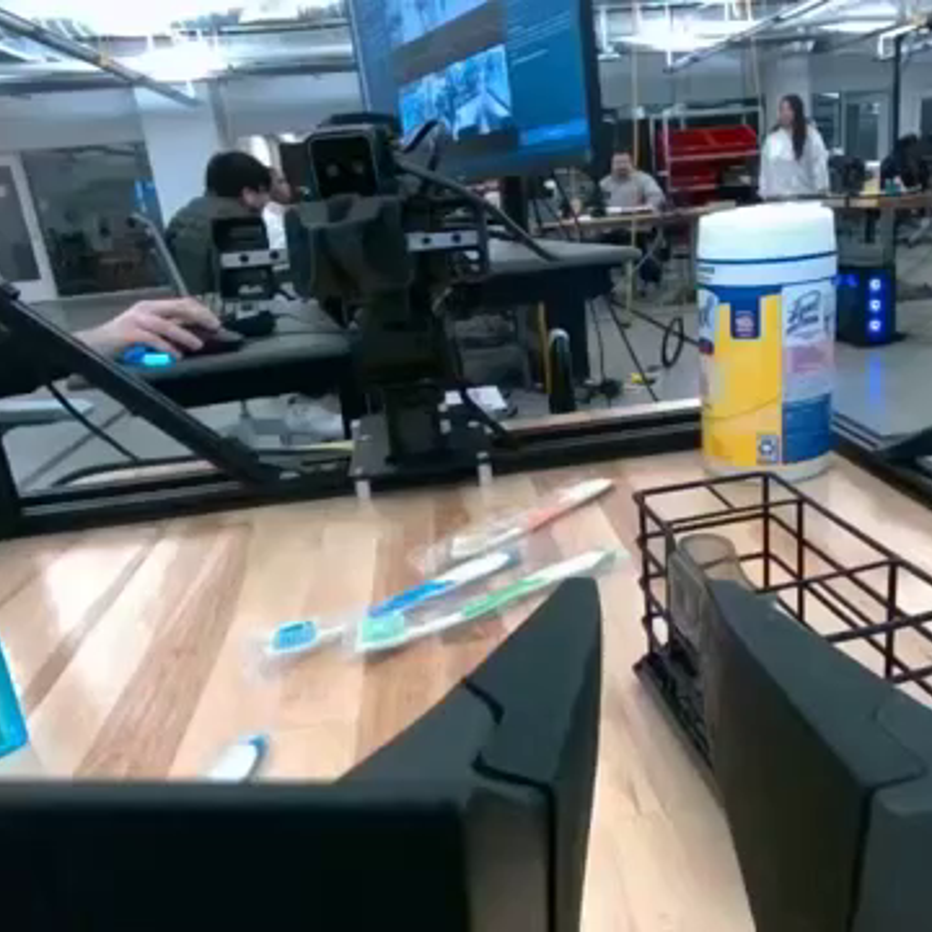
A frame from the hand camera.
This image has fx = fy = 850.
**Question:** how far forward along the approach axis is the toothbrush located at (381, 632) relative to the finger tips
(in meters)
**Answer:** around 0.338 m

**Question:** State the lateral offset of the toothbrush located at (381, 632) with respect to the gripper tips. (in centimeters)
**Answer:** 12.3 cm to the left

